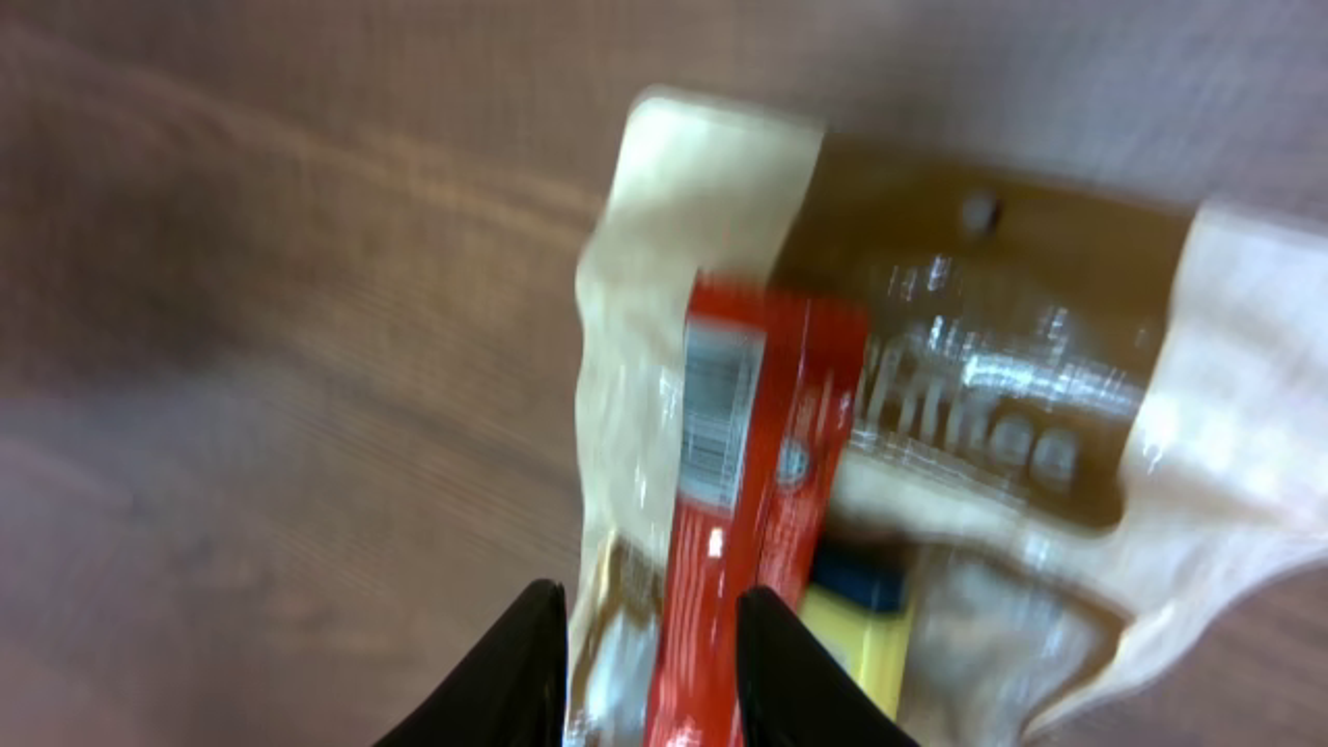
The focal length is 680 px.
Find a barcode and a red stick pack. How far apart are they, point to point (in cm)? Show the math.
Barcode: pixel (721, 372), depth ≈ 12.2 cm
Red stick pack: pixel (777, 343), depth ≈ 11.9 cm
Gap across the image ≈ 1.1 cm
Depth gap = 12.2 - 11.9 = 0.3 cm
Total distance = √(gap across the image² + depth gap²) = √(1.1² + 0.3²) = 1.1 cm
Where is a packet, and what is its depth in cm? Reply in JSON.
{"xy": [1100, 322], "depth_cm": 11.6}
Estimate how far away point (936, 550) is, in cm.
12.6
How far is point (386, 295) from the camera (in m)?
0.193
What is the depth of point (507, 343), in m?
0.181
